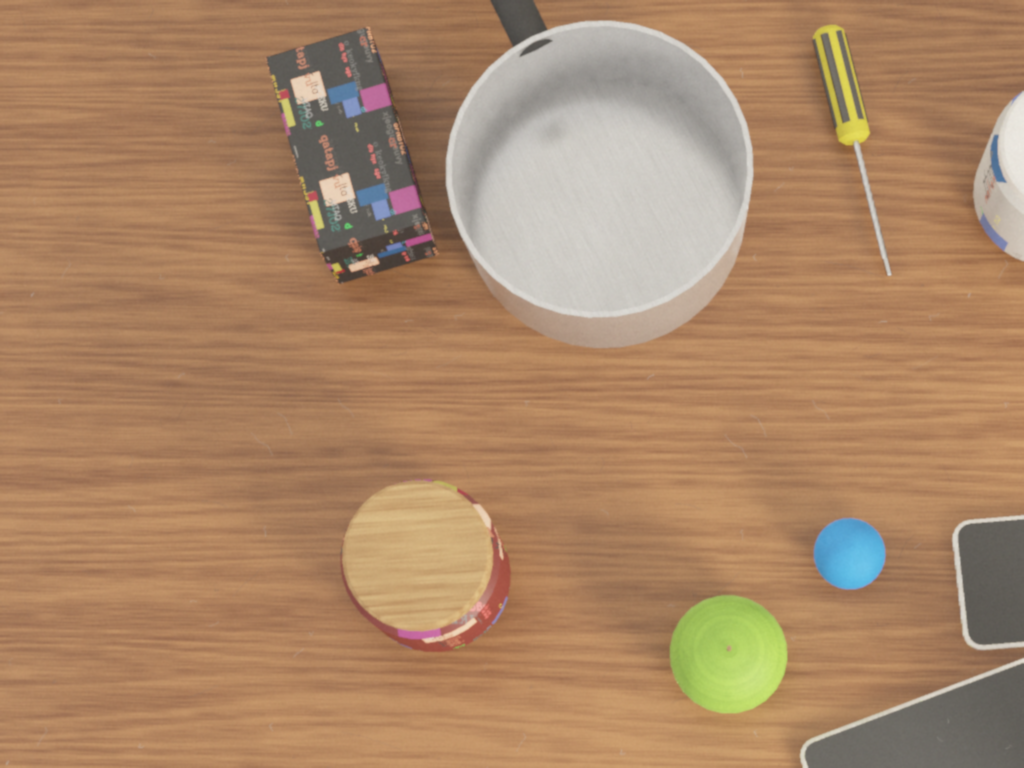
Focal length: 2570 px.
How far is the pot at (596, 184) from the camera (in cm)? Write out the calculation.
Actual size: about 18.5 cm
Edges: (560, 340), (634, 24)
Apparent size = sqrt((634 - 560)^2 + (340 - 24)^2) = 325 px
Distance = focal length * actual size / apparent size = 2570 * 18.5 / 325 = 146.3 cm
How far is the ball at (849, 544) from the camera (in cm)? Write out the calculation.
Actual size: about 3.9 cm
Edges: (849, 518), (849, 588)
Apparent size = 588 - 518 = 70 px
Distance = focal length * actual size / apparent size = 2570 * 3.9 / 70 = 143.2 cm
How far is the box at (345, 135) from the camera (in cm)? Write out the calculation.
Actual size: about 13.9 cm
Edges: (318, 42), (384, 270)
Apparent size = sqrt((384 - 318)^2 + (270 - 42)^2) = 237 px
Distance = focal length * actual size / apparent size = 2570 * 13.9 / 237 = 150.7 cm
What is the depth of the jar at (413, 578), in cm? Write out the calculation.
Actual size: about 8.7 cm
Edges: (371, 621), (483, 509)
Apparent size = sqrt((483 - 371)^2 + (621 - 509)^2) = 158 px
Distance = focal length * actual size / apparent size = 2570 * 8.7 / 158 = 141.5 cm
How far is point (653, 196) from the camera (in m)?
1.508
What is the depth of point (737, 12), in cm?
153.0
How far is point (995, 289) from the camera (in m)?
1.487
